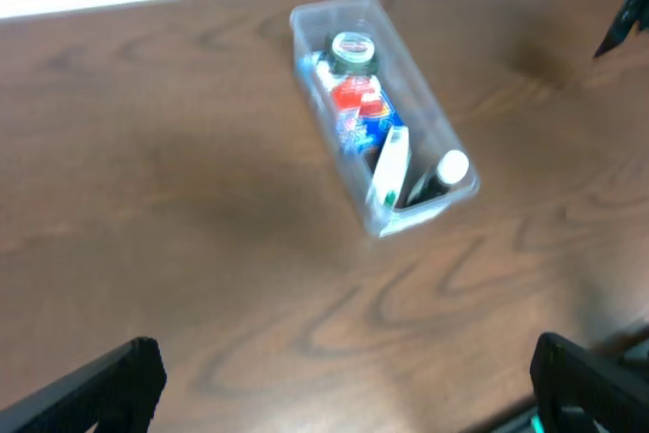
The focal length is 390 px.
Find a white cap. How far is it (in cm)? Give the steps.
Position in the image: (453, 162)
Edges: (444, 183), (460, 151)
Span in the image = √((460 − 444)² + (183 − 151)²) = 36 px
Real span ≈ 3.9 cm
Distance = focal length × real span ÷ span in the image = 390 × 3.9 ÷ 36 = 42.2 cm
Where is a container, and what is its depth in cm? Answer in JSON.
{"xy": [414, 101], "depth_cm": 51.8}
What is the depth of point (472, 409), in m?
0.456
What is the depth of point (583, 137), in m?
0.647
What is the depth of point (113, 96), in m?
0.527
